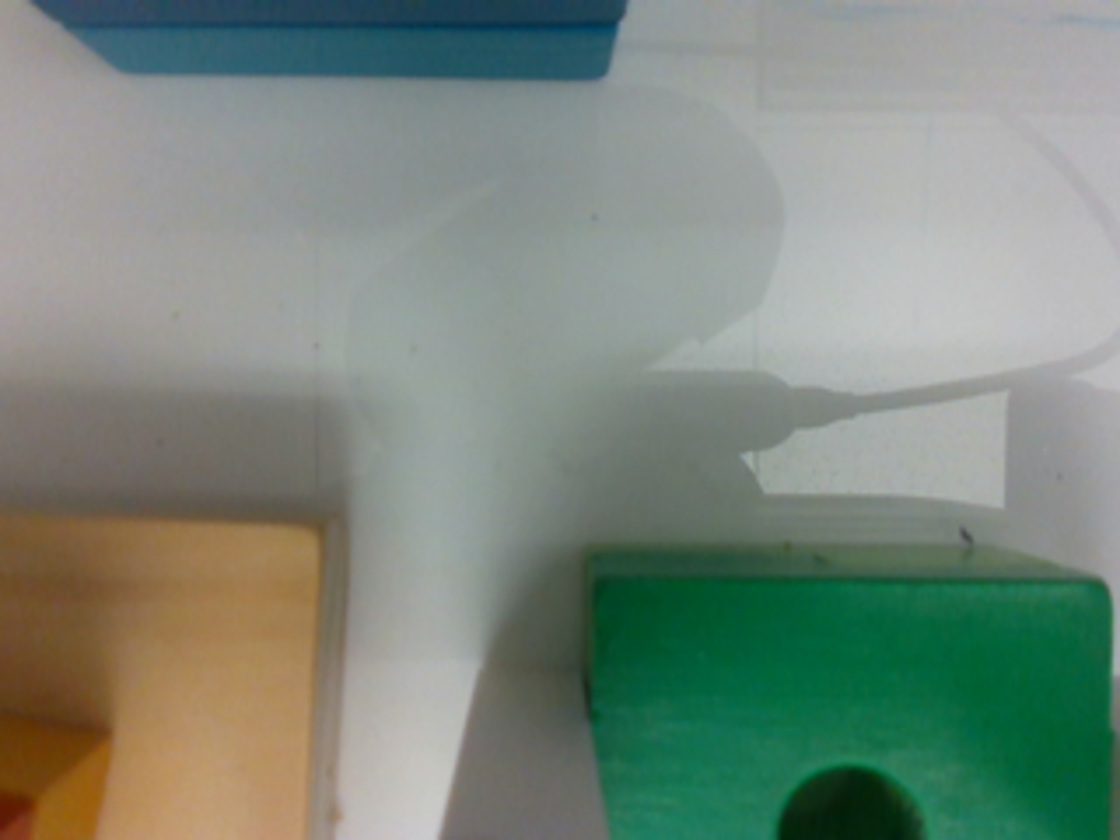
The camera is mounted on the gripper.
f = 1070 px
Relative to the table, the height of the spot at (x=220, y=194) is 0.00 m.
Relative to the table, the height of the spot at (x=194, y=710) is 0.02 m.
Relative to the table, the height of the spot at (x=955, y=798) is 0.03 m.
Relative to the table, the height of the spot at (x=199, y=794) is 0.02 m.
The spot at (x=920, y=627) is 0.03 m above the table.
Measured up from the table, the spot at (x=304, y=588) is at 0.02 m.
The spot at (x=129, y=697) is 0.02 m above the table.
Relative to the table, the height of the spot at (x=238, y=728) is 0.02 m.
